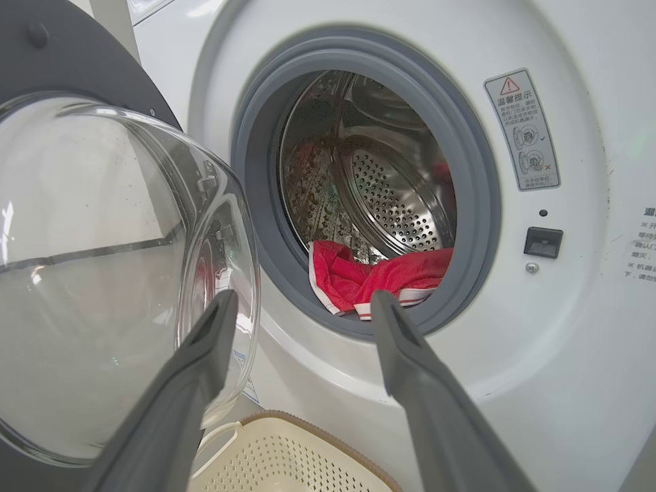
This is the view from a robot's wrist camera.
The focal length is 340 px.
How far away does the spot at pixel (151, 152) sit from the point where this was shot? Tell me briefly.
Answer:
Estimated at 236 mm.
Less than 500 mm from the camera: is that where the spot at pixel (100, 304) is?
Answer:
Yes
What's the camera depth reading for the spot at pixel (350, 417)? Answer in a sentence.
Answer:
It's roughly 434 mm from the lens.
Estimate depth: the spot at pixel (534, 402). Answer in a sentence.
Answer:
It's about 278 mm away.
